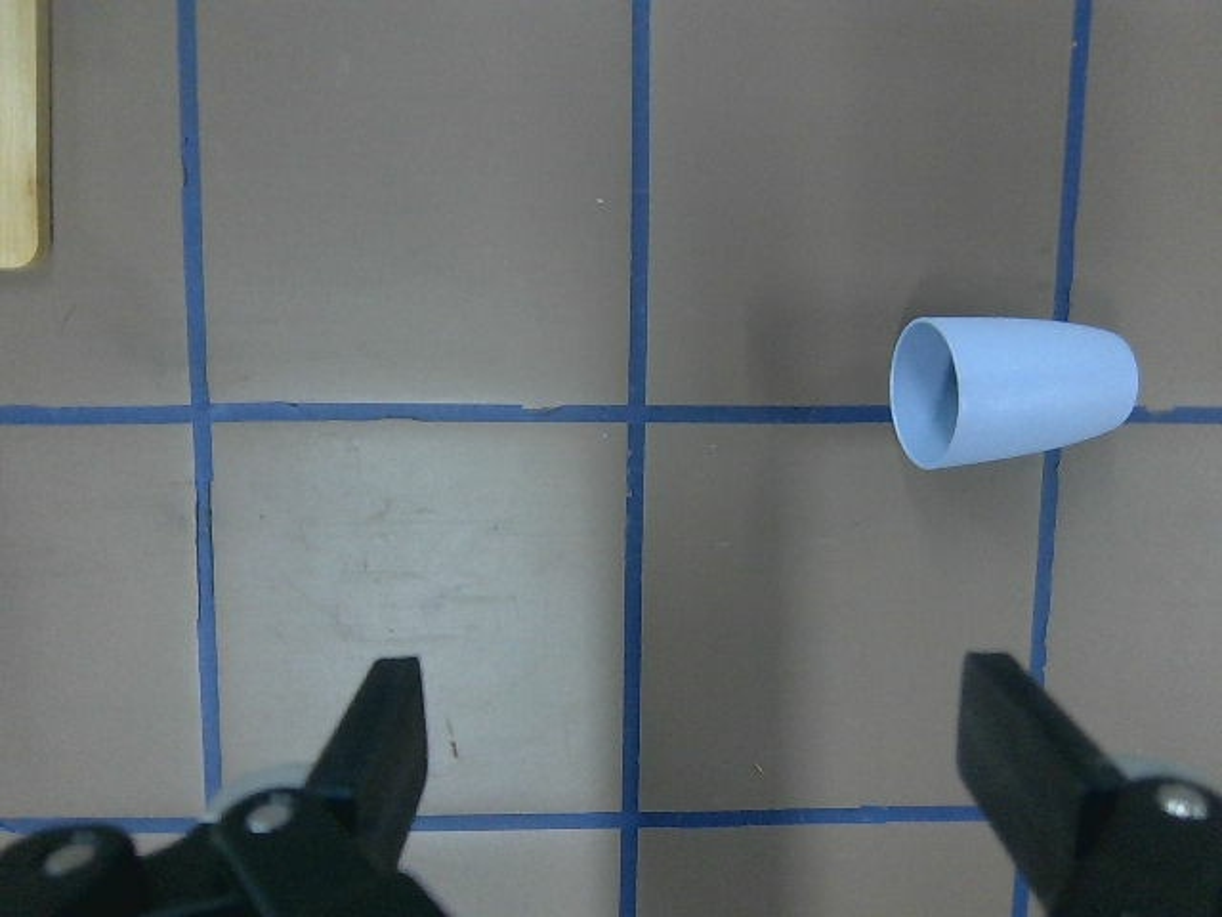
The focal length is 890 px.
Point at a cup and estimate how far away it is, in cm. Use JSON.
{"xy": [986, 390], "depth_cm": 42.5}
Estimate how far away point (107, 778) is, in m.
0.443
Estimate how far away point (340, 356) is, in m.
0.438
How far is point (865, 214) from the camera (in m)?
0.503
